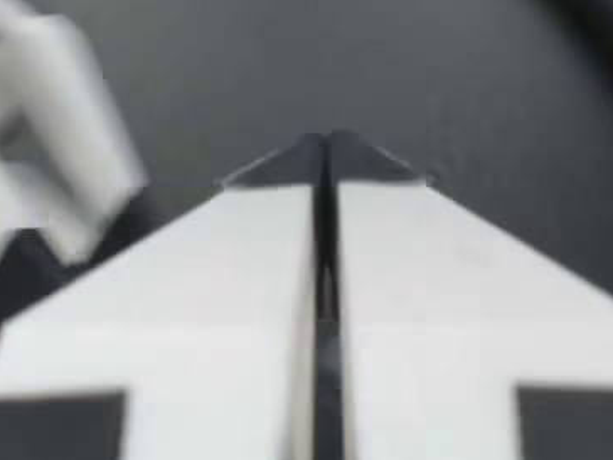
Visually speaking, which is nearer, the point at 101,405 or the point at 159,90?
the point at 101,405

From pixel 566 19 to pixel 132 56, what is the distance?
193 millimetres

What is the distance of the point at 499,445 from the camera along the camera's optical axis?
0.195ft

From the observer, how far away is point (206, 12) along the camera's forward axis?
0.470m

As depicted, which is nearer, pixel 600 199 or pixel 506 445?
pixel 506 445

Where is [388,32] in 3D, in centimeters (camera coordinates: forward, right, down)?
(46.8, 3.6, -8.7)

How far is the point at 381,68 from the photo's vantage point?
45.6 centimetres

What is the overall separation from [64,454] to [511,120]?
1.314ft

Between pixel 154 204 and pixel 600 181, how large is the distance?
0.581 feet

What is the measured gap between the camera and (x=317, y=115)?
0.441 meters

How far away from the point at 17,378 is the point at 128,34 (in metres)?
0.410

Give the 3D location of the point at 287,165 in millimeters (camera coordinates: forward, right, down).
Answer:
(110, -2, -7)

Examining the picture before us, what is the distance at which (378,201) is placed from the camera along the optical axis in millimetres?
93

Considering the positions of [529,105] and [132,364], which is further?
[529,105]

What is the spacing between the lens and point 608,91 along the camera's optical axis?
1.491 ft

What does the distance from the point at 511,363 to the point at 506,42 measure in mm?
420

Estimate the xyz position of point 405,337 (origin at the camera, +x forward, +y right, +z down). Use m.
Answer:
(0.067, 0.006, 0.007)

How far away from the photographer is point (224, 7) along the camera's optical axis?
471mm

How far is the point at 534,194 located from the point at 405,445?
0.375 m

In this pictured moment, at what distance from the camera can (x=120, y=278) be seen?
78mm

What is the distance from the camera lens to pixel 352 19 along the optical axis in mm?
471
